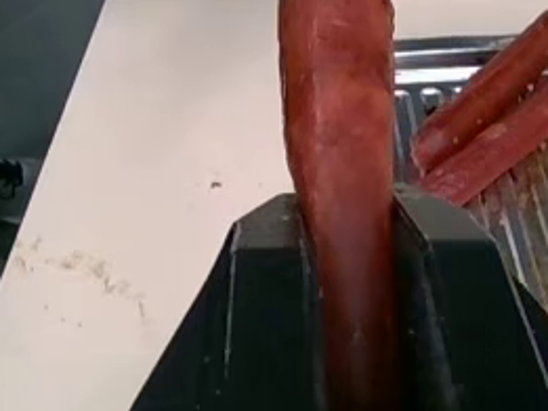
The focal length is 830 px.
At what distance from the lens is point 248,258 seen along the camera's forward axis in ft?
0.256

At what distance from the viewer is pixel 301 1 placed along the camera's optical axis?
9.8 centimetres

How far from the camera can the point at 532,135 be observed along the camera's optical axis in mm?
264

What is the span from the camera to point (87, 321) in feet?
0.841

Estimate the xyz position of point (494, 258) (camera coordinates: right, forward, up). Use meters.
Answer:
(0.020, 0.075, -0.005)

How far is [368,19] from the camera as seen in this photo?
0.097 metres

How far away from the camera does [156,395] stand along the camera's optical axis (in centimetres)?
6.5

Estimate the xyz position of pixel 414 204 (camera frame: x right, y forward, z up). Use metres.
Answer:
(0.015, 0.088, 0.000)

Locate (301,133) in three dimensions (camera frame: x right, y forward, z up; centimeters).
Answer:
(0.3, 9.0, 0.8)

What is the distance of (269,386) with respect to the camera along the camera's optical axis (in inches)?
2.46

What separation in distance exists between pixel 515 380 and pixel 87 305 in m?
0.212

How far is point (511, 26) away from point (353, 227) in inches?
10.34

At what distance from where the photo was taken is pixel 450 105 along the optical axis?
0.272 m

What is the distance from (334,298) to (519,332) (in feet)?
0.062

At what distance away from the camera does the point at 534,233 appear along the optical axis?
253mm
